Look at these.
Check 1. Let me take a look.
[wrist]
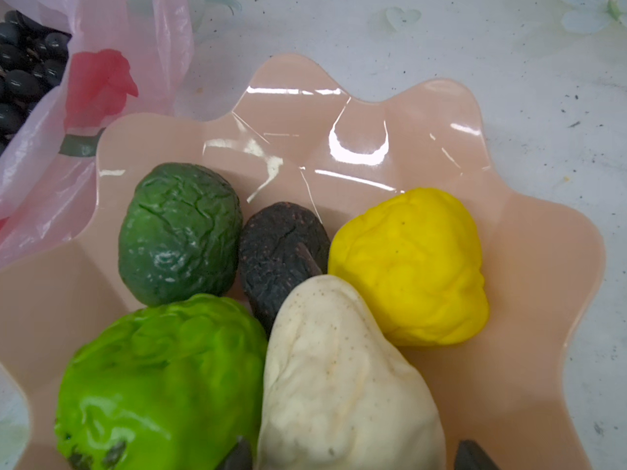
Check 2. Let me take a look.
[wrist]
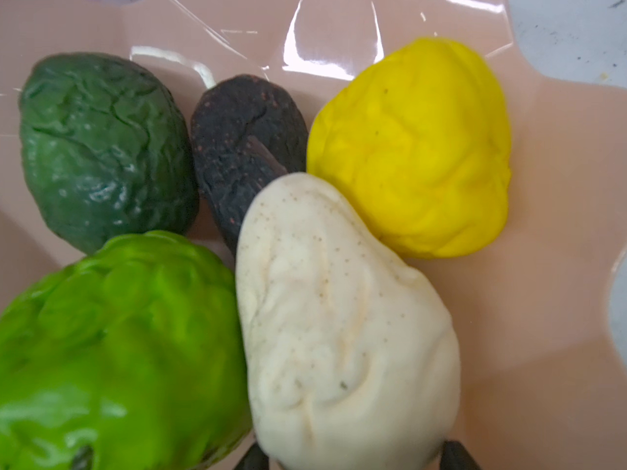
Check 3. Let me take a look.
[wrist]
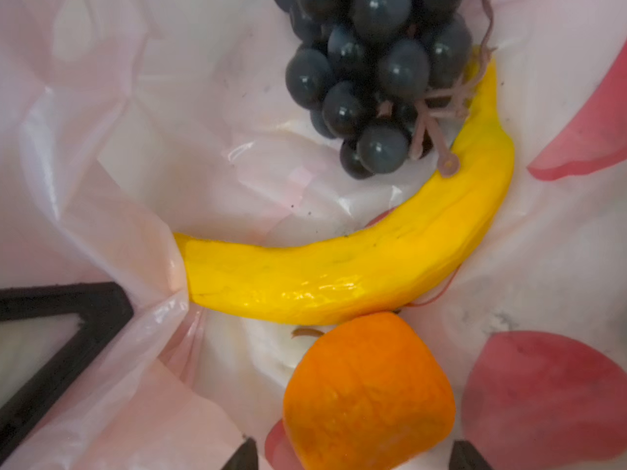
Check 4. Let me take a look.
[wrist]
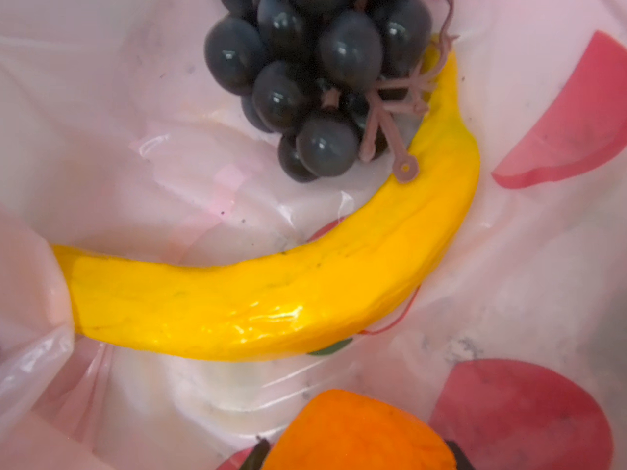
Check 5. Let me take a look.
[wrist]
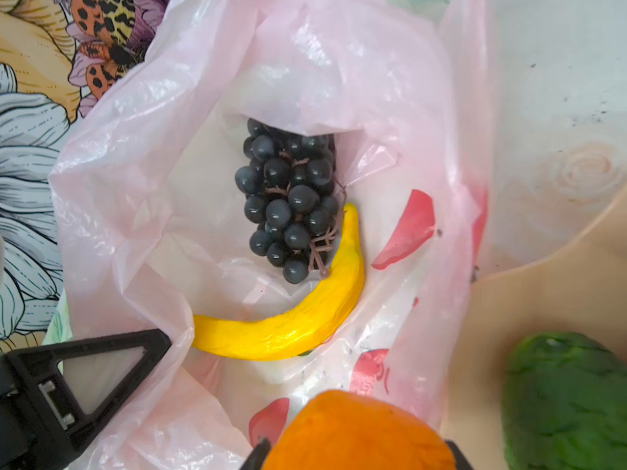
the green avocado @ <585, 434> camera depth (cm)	9
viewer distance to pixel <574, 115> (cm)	19
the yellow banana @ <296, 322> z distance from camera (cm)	23
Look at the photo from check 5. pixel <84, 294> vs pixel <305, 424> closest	pixel <305, 424>
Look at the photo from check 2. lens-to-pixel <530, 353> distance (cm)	10
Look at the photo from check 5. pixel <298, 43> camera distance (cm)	18
